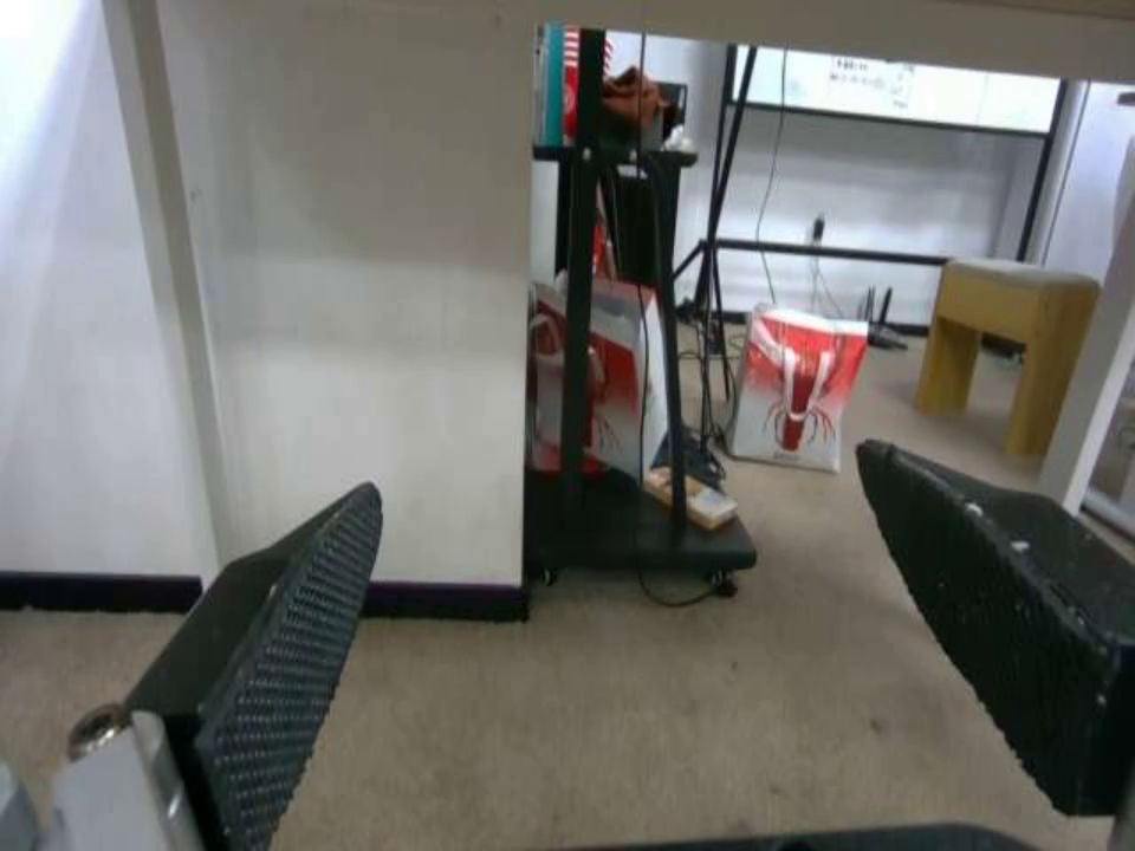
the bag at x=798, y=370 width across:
27 cm
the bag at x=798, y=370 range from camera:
143 cm
